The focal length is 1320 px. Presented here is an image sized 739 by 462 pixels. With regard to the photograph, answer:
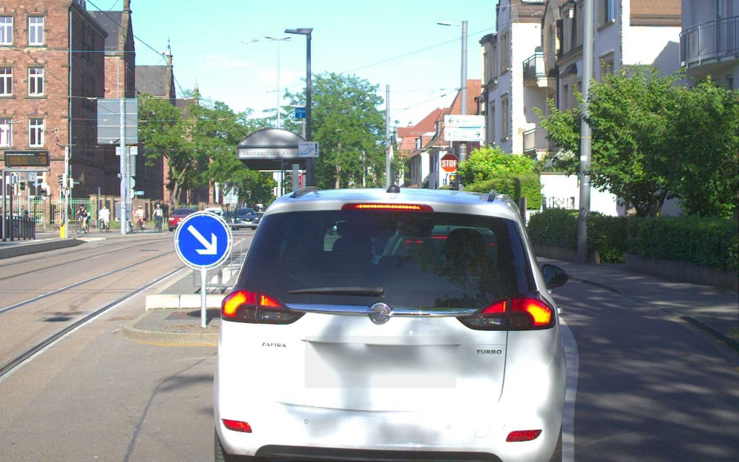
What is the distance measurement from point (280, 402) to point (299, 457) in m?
0.28

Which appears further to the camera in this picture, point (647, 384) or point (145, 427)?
point (647, 384)

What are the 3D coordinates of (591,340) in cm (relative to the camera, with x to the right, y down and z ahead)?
(269, 136, 1580)

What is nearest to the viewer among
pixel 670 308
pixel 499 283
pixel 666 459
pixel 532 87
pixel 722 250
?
pixel 499 283

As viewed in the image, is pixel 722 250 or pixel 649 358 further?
pixel 722 250

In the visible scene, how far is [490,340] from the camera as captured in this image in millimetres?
6238

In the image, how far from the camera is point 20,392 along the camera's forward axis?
10.9 meters

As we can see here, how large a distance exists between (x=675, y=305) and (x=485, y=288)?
52.5 ft

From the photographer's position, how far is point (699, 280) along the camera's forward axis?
26392 mm

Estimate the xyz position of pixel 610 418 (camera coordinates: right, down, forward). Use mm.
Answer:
(1851, 1449, 10015)

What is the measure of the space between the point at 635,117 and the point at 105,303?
1420 cm

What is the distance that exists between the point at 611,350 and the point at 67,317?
7581mm

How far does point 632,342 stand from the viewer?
15.7 metres

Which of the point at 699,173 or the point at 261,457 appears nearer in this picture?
the point at 261,457

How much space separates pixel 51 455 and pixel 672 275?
21787 mm

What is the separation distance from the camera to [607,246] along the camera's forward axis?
112 feet

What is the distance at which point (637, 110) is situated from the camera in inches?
1339

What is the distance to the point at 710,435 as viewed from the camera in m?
9.35

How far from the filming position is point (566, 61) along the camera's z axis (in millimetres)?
64120

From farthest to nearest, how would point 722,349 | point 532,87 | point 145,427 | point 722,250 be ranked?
point 532,87
point 722,250
point 722,349
point 145,427

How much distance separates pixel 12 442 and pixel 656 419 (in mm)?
4735

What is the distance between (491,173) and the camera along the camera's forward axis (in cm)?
5668

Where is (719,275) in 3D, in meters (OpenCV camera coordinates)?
(6.74, 0.94, 25.24)
